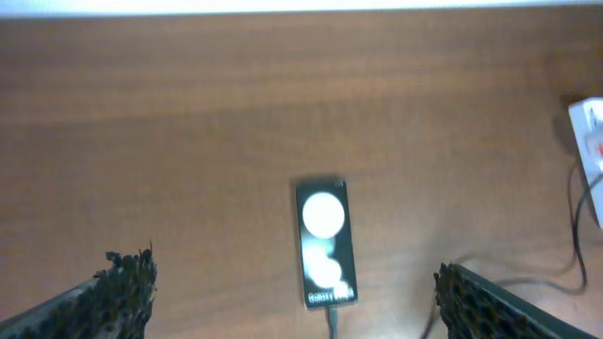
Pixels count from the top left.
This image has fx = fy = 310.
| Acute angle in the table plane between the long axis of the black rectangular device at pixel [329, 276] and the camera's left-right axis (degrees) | 85 |
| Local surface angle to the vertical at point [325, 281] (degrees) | 89 |
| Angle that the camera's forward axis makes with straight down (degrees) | 13 |
